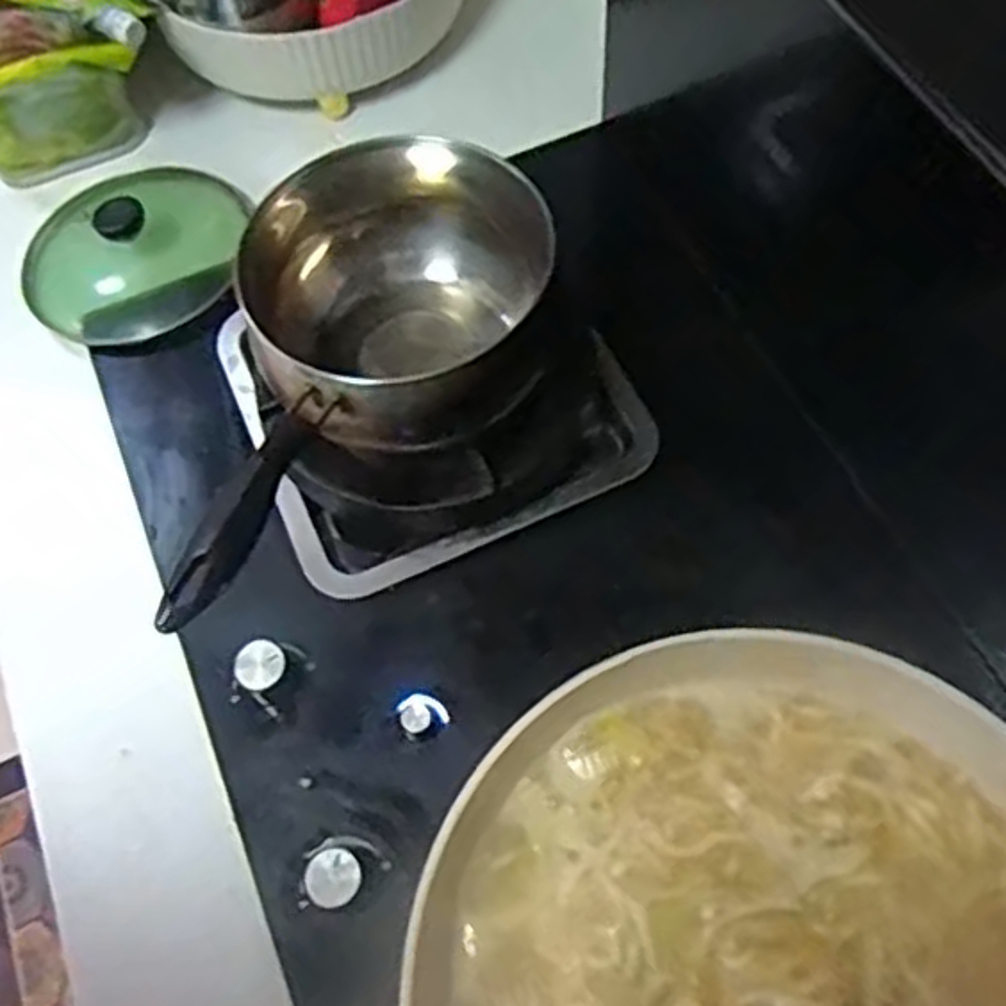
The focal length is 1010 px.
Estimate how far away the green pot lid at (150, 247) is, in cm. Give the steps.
Endpoints: (23, 256), (236, 254)
Real span: about 16.5 cm
Span in the image = sqrt((236 - 23)^2 + (256 - 254)^2) = 213 px
Distance from the camera = focal length * real span / span in the image = 1010 * 16.5 / 213 = 78.2 cm
